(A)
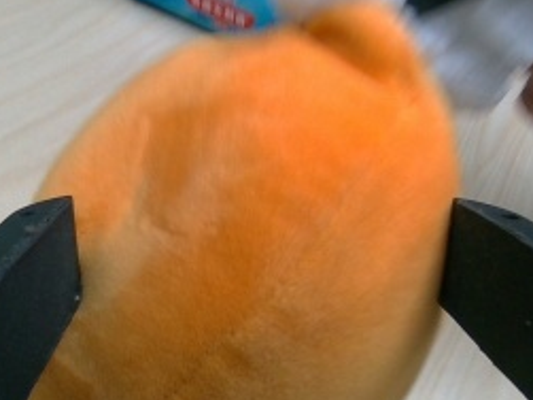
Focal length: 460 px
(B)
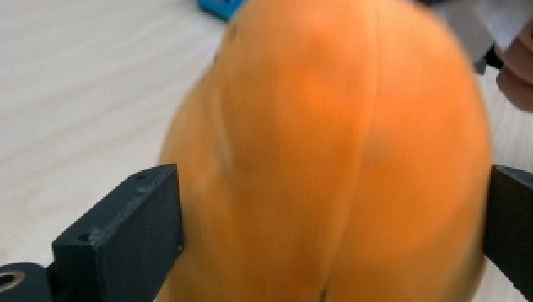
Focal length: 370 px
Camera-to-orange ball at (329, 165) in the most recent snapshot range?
7 cm

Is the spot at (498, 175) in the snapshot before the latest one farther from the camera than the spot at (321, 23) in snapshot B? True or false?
True

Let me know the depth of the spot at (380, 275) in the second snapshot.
7 cm

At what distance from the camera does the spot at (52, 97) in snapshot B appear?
25 cm

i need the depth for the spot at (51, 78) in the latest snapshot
26 cm

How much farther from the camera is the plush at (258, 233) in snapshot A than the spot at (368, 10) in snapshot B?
2 cm

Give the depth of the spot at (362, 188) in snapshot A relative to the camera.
10 cm

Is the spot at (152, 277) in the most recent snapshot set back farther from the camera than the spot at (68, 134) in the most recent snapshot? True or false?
False

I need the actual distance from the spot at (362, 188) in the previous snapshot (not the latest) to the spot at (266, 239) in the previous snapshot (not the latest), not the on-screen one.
2 cm

